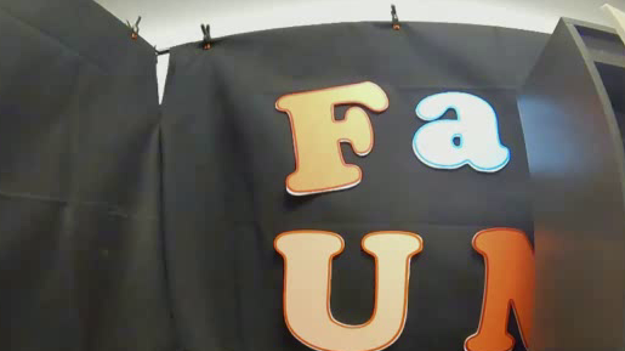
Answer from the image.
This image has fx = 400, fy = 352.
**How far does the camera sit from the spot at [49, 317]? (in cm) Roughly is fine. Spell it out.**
fifty centimetres

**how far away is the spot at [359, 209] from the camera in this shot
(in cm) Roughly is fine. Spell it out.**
eighty-nine centimetres

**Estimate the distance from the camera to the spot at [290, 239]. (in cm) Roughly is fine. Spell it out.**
ninety centimetres

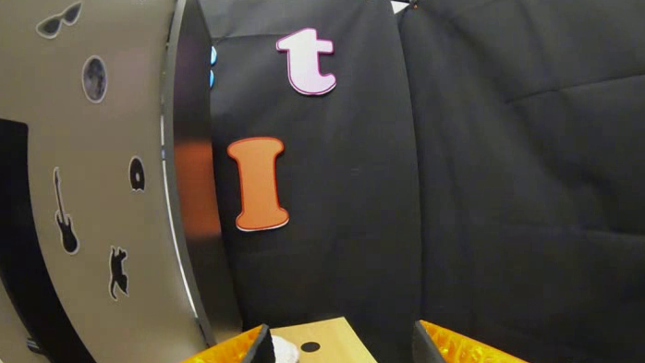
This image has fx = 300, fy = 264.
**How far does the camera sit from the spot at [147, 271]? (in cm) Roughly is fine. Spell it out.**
twenty-nine centimetres

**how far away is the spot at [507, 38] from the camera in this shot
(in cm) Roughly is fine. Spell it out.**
sixty-two centimetres

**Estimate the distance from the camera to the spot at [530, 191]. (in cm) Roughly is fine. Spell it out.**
sixty-two centimetres

